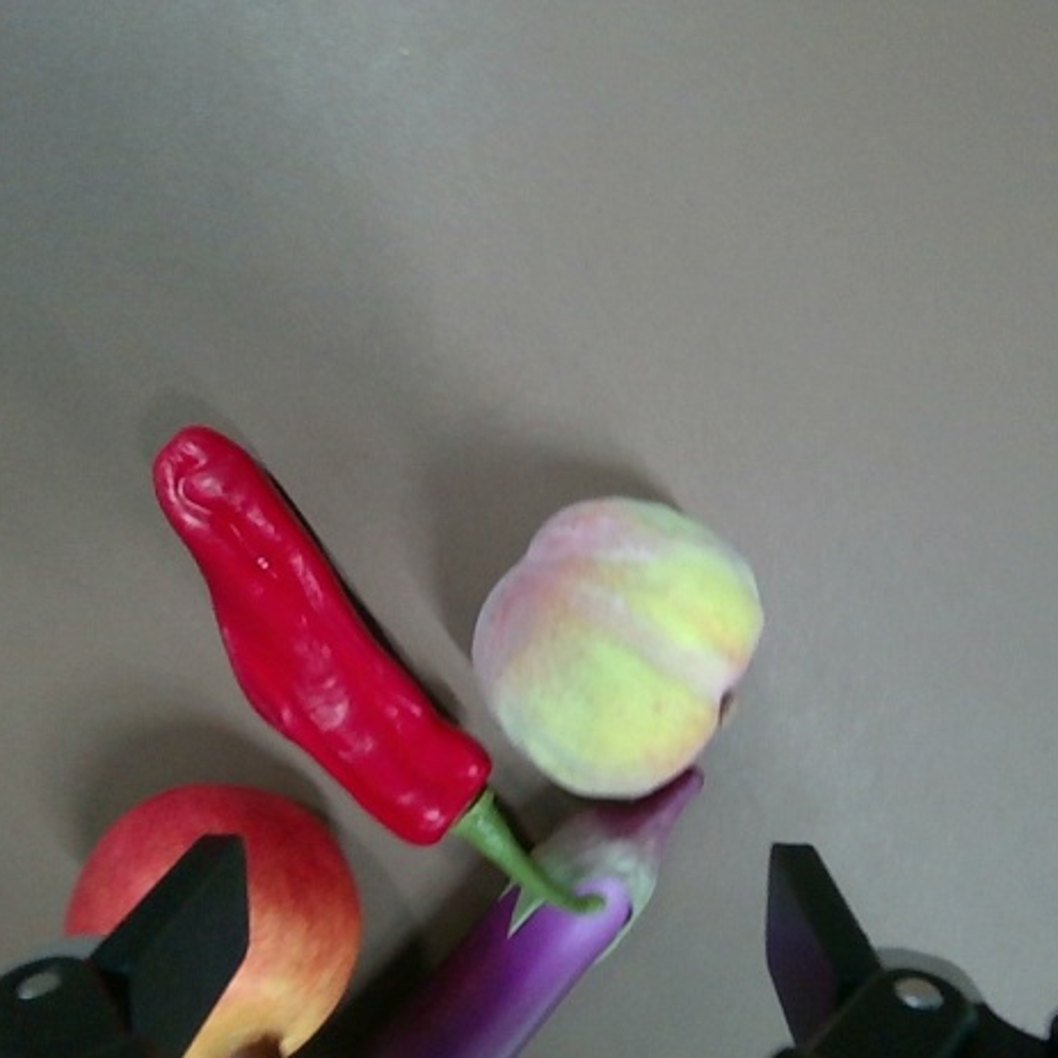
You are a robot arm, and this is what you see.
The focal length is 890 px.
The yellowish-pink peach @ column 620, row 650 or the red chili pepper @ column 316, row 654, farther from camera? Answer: I think the red chili pepper.
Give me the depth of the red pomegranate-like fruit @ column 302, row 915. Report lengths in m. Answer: Depth: 0.229 m.
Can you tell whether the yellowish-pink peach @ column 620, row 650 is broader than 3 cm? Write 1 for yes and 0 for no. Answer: 1
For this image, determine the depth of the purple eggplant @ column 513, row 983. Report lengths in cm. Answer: Close to 26.2 cm.
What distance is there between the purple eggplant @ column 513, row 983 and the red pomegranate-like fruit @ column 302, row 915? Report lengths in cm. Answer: They're about 7.1 cm apart.
